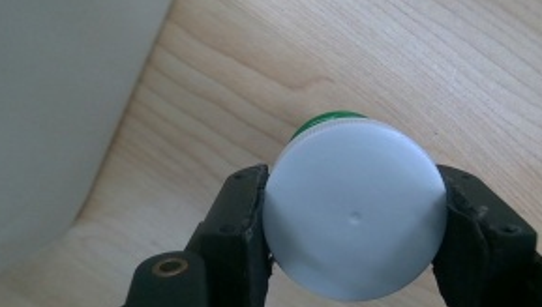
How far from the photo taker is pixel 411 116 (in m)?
0.17

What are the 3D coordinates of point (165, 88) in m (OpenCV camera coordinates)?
(-0.046, -0.028, 0.189)

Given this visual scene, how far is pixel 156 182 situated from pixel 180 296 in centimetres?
13.8

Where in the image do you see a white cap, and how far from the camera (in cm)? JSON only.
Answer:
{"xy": [353, 223], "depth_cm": 8.4}

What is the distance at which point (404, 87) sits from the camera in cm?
17.4

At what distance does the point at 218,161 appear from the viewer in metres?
0.19

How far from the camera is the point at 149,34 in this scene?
0.562 feet

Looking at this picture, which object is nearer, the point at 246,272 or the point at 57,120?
the point at 246,272

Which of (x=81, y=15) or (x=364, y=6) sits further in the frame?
(x=364, y=6)

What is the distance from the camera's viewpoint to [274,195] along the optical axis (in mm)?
87

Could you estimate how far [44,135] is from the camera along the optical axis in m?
0.14

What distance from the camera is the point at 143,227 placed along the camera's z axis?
200 millimetres

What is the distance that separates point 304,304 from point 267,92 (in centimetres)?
10.3

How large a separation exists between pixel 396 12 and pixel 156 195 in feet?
0.44

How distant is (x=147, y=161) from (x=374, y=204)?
136mm

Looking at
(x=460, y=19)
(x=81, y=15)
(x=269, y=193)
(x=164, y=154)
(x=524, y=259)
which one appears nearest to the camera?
(x=524, y=259)

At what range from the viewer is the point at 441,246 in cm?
8.5

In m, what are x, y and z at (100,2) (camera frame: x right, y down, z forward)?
(-0.050, -0.044, 0.128)
